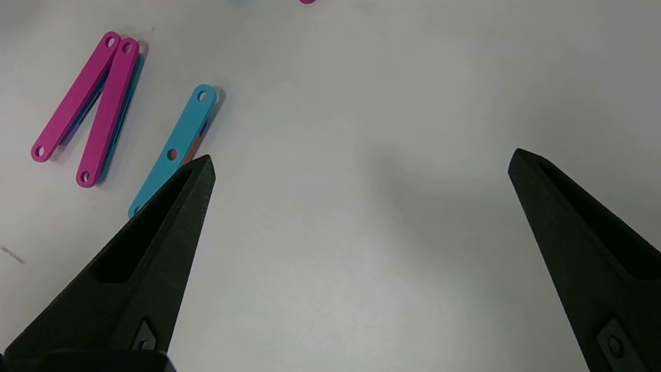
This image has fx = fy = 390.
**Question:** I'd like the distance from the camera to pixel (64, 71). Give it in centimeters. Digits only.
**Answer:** 35.1

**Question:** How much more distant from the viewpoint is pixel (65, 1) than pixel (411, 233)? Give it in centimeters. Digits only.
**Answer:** 11.5

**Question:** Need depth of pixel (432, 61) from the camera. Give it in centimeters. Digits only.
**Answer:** 26.3

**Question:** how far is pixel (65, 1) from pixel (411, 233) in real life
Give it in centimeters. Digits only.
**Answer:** 38.5

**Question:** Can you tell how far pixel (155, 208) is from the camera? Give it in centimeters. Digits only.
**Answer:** 10.1

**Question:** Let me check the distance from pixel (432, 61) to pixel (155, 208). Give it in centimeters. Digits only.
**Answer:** 21.9

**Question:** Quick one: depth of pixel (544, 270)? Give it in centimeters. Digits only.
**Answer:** 22.6

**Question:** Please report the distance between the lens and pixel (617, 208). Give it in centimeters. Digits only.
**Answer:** 22.1

